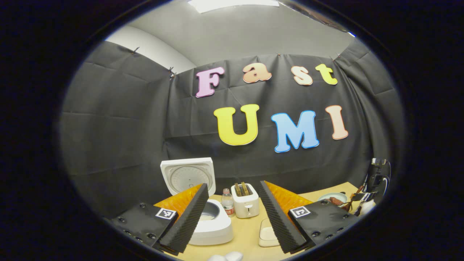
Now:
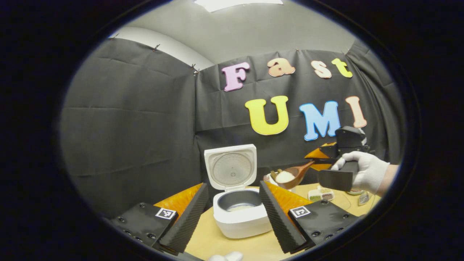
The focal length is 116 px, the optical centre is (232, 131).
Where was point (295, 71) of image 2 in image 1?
[271, 77]
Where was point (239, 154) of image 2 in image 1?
[194, 167]
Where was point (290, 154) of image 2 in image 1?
[258, 166]
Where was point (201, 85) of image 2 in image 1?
[175, 90]
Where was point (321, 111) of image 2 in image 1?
[296, 121]
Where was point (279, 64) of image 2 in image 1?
[255, 70]
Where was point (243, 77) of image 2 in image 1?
[215, 83]
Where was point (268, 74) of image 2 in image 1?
[242, 81]
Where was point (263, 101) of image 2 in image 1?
[232, 110]
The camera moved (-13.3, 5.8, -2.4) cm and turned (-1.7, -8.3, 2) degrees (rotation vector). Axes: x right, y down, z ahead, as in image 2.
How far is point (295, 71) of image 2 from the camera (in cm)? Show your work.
Same point in image 1: (271, 77)
Lens distortion: too large to triangulate
Estimated depth ~ 79.1 cm
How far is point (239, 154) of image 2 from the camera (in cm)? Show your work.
Same point in image 1: (194, 167)
Lens distortion: too large to triangulate
Estimated depth ~ 56.7 cm
